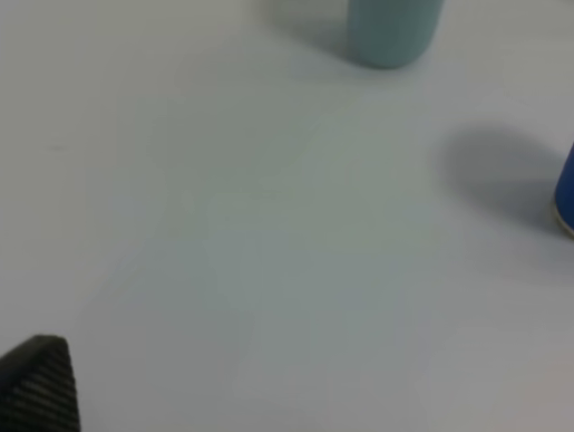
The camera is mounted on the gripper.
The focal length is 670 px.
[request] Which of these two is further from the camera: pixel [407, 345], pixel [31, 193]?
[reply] pixel [31, 193]
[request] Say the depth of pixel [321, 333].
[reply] 33.5 cm
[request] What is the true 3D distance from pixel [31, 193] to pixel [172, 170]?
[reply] 7.9 cm
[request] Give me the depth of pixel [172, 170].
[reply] 40.0 cm
